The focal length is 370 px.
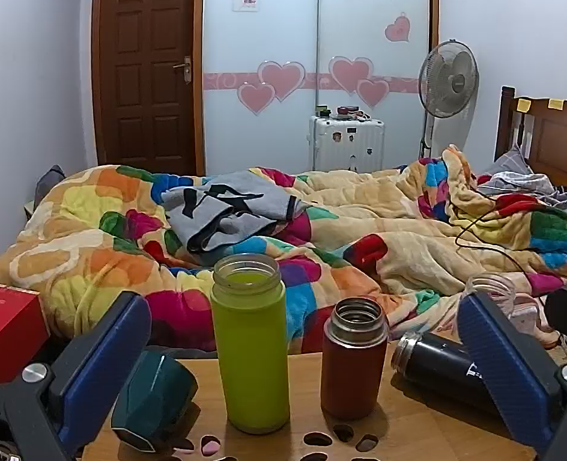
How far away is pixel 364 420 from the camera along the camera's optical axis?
0.345 metres

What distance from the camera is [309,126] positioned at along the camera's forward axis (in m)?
2.231

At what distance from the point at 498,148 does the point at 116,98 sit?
2636 mm

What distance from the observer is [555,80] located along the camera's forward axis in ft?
3.843

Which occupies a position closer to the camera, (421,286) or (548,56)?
(421,286)

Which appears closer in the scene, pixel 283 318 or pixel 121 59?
pixel 283 318

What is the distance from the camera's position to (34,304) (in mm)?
515

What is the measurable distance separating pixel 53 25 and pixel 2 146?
97.2cm

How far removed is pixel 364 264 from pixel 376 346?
1.552ft

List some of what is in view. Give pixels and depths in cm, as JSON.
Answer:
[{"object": "dark green faceted cup", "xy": [153, 401], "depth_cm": 29.8}, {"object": "colourful blanket", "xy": [305, 234], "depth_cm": 89.3}, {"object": "red-brown bottle", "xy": [354, 357], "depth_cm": 31.0}, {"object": "lime green bottle", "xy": [249, 342], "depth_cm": 28.7}]

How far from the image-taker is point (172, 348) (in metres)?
0.572

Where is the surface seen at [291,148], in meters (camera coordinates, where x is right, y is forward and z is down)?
(0.046, 2.281, -0.512)

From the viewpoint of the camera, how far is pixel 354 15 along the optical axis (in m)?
1.971

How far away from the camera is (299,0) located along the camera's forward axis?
190.8cm

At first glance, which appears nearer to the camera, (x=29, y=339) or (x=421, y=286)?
(x=29, y=339)

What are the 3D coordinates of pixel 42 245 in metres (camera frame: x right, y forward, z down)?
(-0.505, 0.658, 0.045)

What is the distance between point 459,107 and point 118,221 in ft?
5.738

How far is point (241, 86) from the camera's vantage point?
209.8 centimetres
